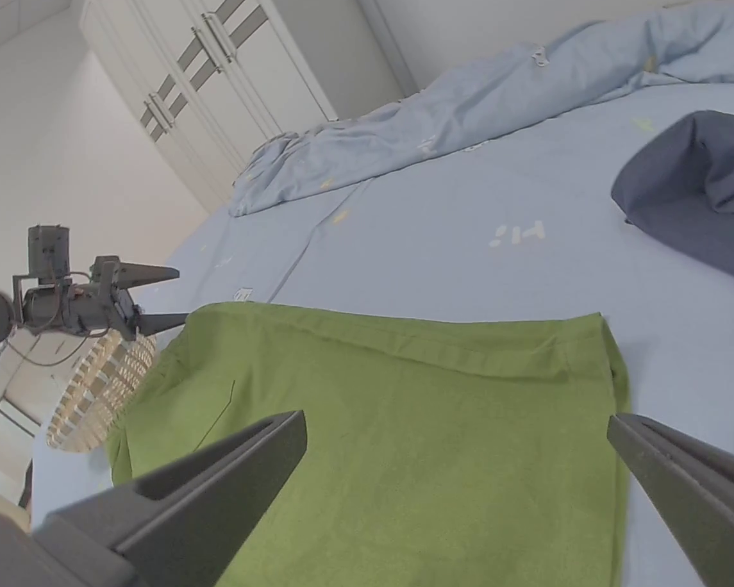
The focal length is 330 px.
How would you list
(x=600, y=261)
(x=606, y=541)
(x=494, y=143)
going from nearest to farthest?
1. (x=606, y=541)
2. (x=600, y=261)
3. (x=494, y=143)

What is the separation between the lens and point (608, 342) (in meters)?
0.142

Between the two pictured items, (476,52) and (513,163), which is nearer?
(513,163)

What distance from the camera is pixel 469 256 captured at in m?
0.283

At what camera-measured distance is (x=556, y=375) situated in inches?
6.23

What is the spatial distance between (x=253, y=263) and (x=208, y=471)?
54.8 cm

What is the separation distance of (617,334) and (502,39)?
1.439 meters

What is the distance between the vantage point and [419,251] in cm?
33.2

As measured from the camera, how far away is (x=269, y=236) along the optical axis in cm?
64.6

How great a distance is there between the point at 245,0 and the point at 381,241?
124.8 cm

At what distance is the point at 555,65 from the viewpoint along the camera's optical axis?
0.371 m

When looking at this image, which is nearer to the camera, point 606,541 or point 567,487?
point 606,541

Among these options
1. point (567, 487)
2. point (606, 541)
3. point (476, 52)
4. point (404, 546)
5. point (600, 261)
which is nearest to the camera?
point (606, 541)

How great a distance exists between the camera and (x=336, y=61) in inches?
45.31

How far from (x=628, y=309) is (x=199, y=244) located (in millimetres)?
1097

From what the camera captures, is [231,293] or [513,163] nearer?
[513,163]

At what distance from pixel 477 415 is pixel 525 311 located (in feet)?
0.264

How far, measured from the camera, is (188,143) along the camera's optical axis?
71.55 inches

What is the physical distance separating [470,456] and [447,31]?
1570mm

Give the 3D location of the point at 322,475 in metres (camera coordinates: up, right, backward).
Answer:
(-0.118, -0.033, -0.208)

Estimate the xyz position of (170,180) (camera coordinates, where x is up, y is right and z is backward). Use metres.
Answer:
(0.773, -1.471, -2.254)

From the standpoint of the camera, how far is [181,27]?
3.837 feet

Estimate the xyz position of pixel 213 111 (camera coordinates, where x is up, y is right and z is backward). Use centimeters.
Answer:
(87.3, -81.6, -150.3)
